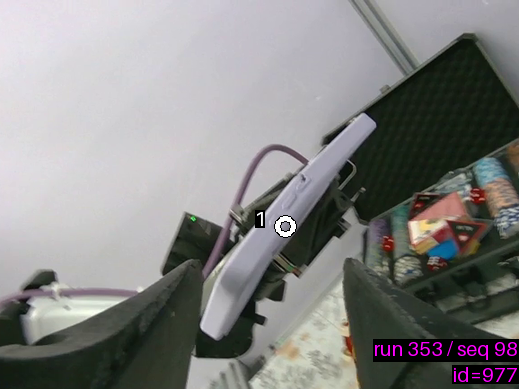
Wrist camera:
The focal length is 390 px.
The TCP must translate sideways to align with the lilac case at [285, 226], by 6 mm right.
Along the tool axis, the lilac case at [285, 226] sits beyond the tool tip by 31 mm.
